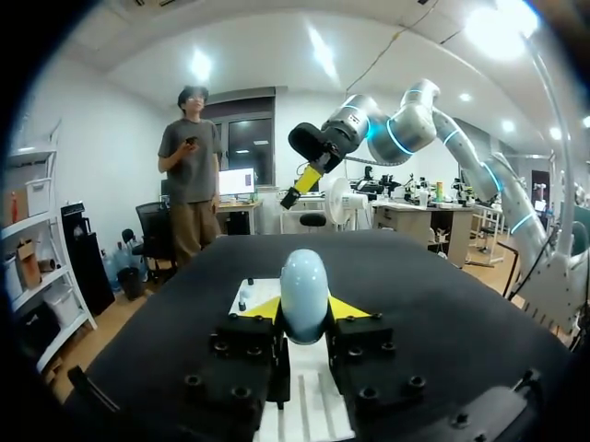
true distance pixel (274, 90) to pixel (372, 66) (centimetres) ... 151.3
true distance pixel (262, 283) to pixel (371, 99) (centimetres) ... 51.9
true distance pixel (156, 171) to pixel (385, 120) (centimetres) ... 307.5
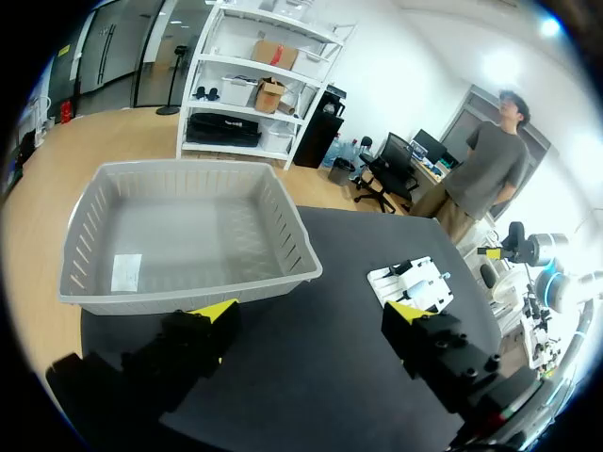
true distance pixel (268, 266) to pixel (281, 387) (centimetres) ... 18.5
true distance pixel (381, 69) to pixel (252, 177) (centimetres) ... 246.1
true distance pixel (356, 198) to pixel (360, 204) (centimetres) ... 8.7
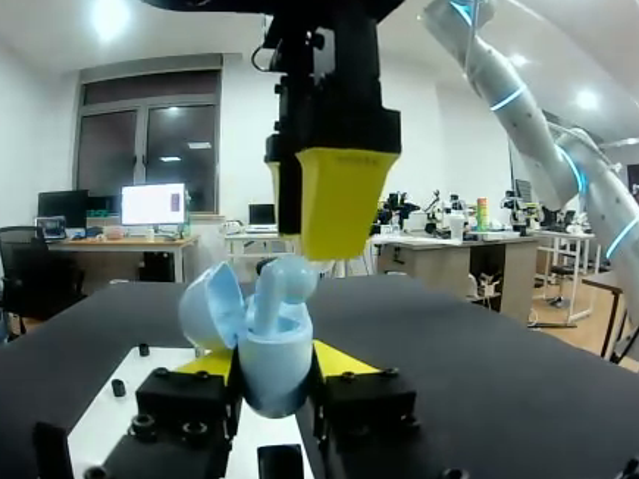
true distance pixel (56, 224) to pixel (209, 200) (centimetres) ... 140.3
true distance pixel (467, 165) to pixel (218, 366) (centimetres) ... 341.6
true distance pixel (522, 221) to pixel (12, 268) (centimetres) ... 303.2
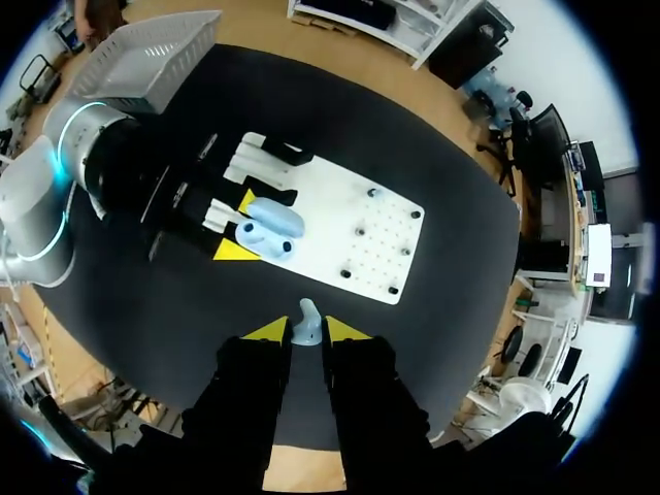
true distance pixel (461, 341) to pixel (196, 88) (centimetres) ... 69.4
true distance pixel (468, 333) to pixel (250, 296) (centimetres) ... 43.3
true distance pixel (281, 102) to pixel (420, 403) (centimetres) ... 62.1
